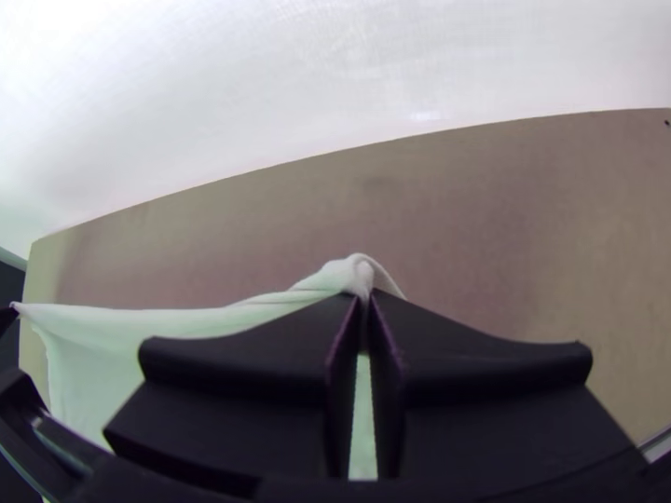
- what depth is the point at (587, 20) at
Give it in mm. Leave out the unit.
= 143
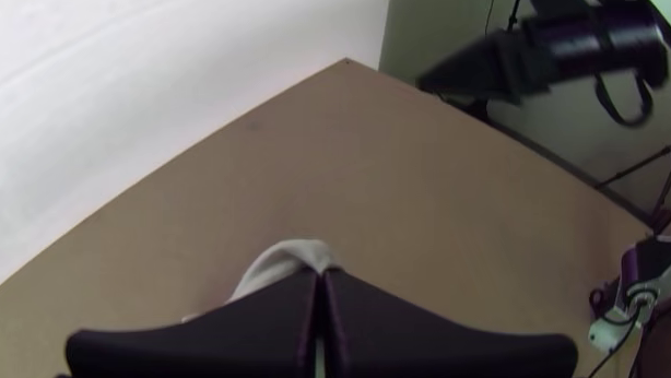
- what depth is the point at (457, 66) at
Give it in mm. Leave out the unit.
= 251
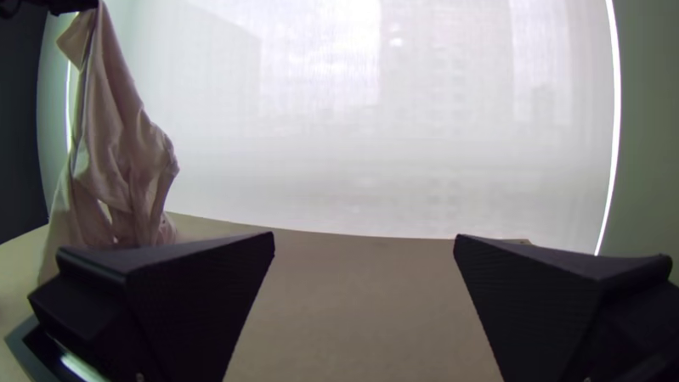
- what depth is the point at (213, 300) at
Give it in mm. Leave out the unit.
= 71
